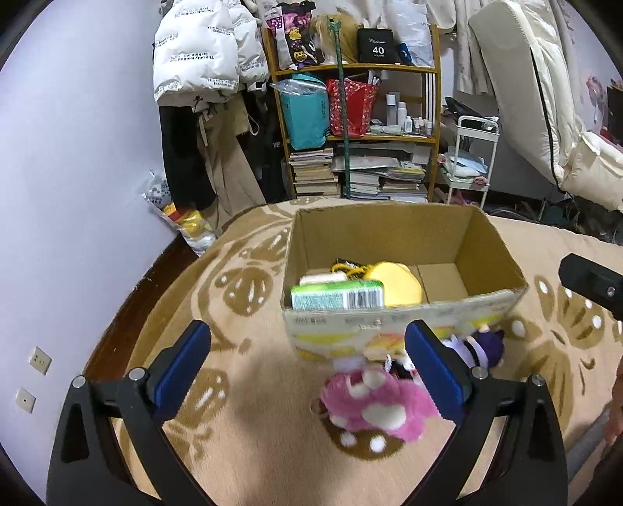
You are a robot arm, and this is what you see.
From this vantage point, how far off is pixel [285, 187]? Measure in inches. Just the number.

45

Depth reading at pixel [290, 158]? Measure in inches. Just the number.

40

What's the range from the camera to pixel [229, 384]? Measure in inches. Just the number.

10

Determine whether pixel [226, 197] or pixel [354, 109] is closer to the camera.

pixel [354, 109]

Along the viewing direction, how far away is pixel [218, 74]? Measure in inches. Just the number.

21

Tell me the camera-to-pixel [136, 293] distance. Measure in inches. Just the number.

35

